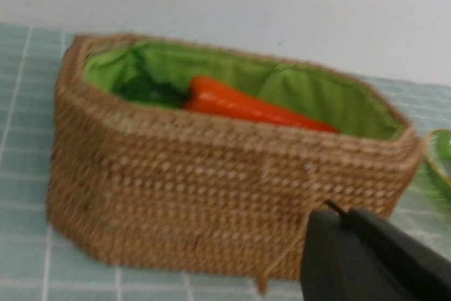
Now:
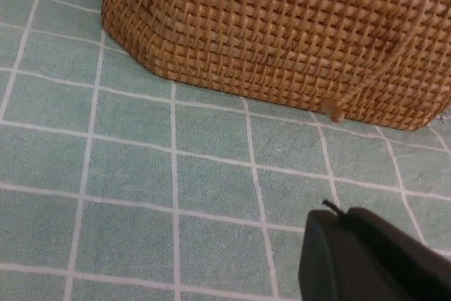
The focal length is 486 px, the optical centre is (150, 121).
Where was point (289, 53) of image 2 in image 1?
[214, 233]
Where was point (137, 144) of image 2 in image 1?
out of view
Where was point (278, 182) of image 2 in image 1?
out of view
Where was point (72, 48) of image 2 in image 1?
[21, 249]
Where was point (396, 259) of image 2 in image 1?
on the gripper
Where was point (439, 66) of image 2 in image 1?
hidden
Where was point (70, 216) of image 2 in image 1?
out of view
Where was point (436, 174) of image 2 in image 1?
out of view
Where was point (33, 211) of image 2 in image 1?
out of view
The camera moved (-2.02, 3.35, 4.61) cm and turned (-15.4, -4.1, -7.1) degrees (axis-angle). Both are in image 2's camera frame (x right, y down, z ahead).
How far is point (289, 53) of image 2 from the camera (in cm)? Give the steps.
In image 1: (214, 233)
Lens distortion: small
Corrected for the turn = (214, 233) rotated by (15.4, 4.1, 7.1) degrees = (242, 110)
Parallax in y = 110 - 53 = 57 px
Pixels from centre = 110 - 121 = -11 px
Depth = (focal length × move down - pixels from centre × move ahead) / parallax = (486 × 3.35 - (-11) × 4.61) / 57 = (1628.1 - (-50.71)) / 57 = 1678.81 / 57 = 29.5 cm
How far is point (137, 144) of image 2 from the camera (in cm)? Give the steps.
In image 1: out of view, so can't triangulate
Estimated depth ≈ 28.1 cm
